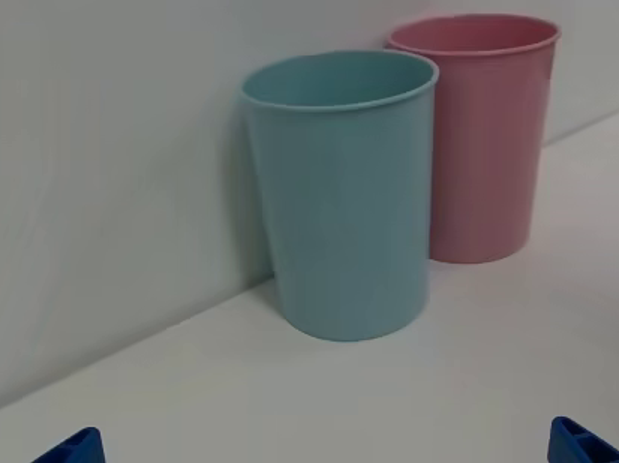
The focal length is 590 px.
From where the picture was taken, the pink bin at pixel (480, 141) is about 55.0 centimeters away.
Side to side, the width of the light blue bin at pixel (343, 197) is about 14.5 centimeters.
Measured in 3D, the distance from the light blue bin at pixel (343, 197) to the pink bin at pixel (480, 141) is 17.0 centimeters.
